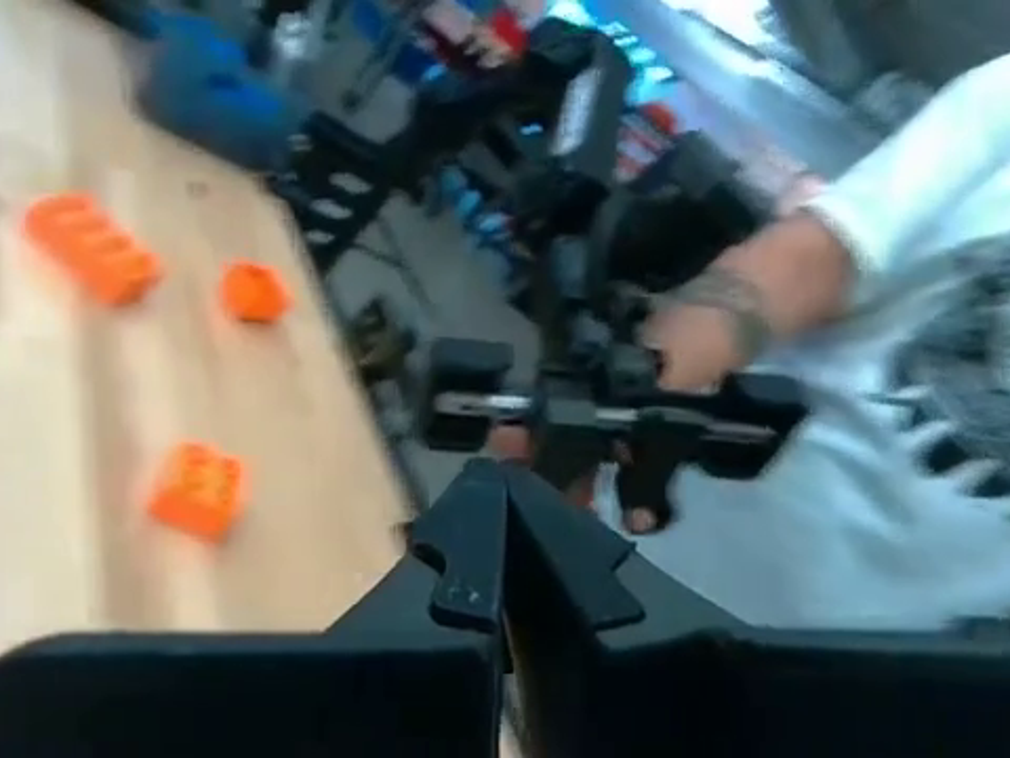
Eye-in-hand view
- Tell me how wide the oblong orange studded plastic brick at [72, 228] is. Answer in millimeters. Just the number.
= 38
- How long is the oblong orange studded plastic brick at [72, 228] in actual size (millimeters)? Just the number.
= 70
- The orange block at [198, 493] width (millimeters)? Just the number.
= 35
